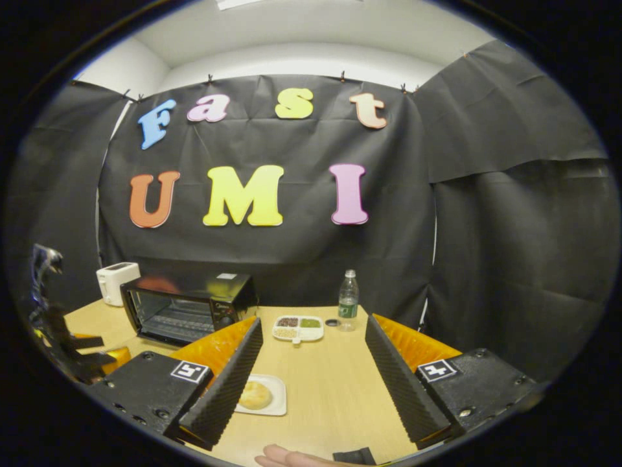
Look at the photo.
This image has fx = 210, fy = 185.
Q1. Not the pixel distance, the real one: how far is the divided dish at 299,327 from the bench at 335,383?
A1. 27.2 centimeters

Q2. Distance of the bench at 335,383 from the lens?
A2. 34.5 centimeters

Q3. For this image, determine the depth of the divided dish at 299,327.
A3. 59.9 centimeters

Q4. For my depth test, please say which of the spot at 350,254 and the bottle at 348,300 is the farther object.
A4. The spot at 350,254

